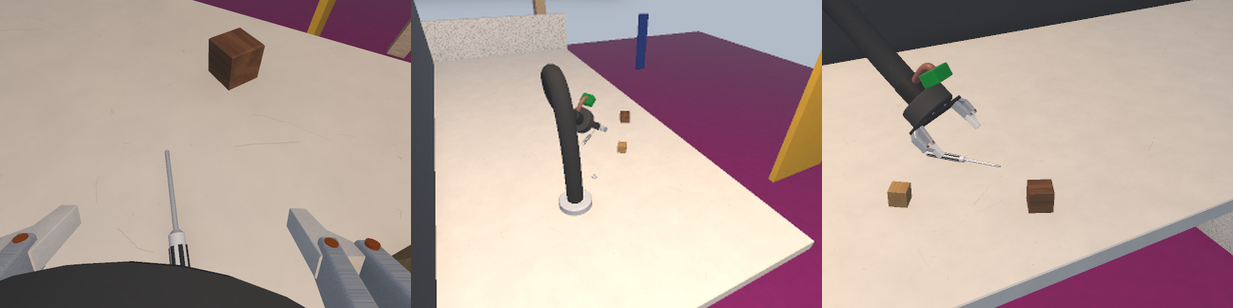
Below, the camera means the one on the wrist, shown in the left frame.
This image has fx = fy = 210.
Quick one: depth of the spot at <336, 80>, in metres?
It's 0.231 metres away.
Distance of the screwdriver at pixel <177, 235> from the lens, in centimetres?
Somewhere near 13.3 centimetres.
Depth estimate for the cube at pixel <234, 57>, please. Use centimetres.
Roughly 19.0 centimetres from the viewpoint.
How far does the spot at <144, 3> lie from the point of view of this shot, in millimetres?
Around 328 millimetres.
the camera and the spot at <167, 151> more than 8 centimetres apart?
yes
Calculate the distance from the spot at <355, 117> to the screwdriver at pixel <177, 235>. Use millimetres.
Just about 195 millimetres.
